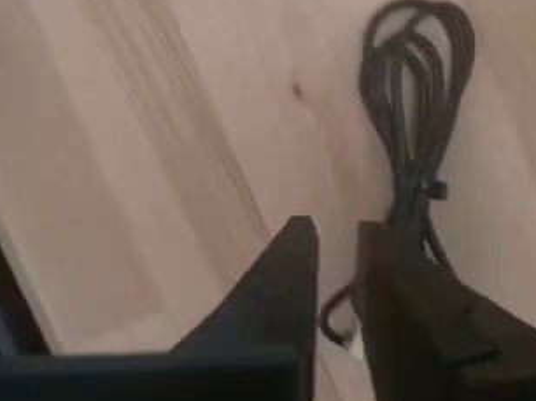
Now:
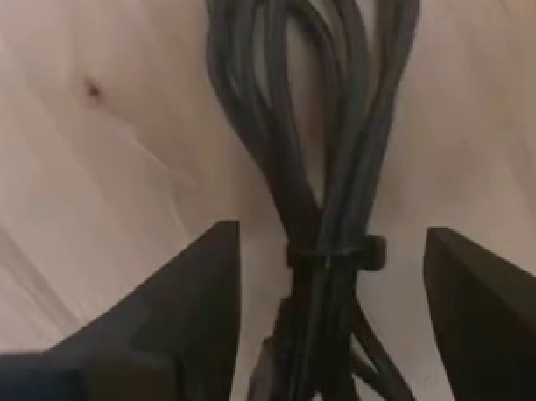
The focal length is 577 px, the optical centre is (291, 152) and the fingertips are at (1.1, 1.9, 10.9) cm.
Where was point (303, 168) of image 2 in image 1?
[405, 140]
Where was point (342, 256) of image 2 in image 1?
[422, 189]
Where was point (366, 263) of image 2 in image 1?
[435, 195]
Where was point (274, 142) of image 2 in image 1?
[391, 128]
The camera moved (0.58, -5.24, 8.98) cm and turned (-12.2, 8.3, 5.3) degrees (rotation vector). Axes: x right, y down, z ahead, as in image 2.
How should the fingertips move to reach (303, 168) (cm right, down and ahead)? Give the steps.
Match in image 1: (405, 140)
Lens distortion: small
With the camera's turn undone = (405, 140) rotated by (12.2, -8.3, -5.3) degrees = (314, 9)
Parallax in y = 9 - 168 = -159 px
Pixels from centre = 9 - 152 = -143 px
Depth = (focal length * move down - pixels from centre * move ahead) / parallax = (577 * (-5.24) - (-143) * 8.98) / (-159) = (-3023.48 - (-1284.14)) / (-159) = -1739.34 / (-159) = 10.9 cm
Right of the camera = (x - centre x) * depth / focal length = (303 - 291) * 10.9 / 577 = 0.2 cm
Down from the camera = (y - centre y) * depth / focal length = (168 - 152) * 10.9 / 577 = 0.3 cm
From the fingertips = (right, down, depth) - fingertips = (0.2, 0.3, 10.9) - (1.1, 1.9, 10.9) = (-0.9, -1.6, 0.0) cm
Would closing now pinch that exact spot? maybe
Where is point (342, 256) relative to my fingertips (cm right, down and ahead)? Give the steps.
Match in image 1: (422, 189)
Lens distortion: small
With the camera's turn undone = (422, 189) rotated by (12.2, -8.3, -5.3) degrees = (334, 58)
Parallax in y = 58 - 256 = -198 px
Pixels from centre = 58 - 152 = -94 px
Depth = (focal length * move down - pixels from centre * move ahead) / parallax = (577 * (-5.24) - (-94) * 8.98) / (-198) = (-3023.48 - (-844.12)) / (-198) = -2179.36 / (-198) = 11.0 cm
Right of the camera = (x - centre x) * depth / focal length = (342 - 291) * 11.0 / 577 = 1.0 cm
Down from the camera = (y - centre y) * depth / focal length = (256 - 152) * 11.0 / 577 = 2.0 cm
From the fingertips = (right, down, depth) - fingertips = (1.0, 2.0, 11.0) - (1.1, 1.9, 10.9) = (-0.1, 0.1, 0.1) cm
Would closing now pinch that exact spot? yes
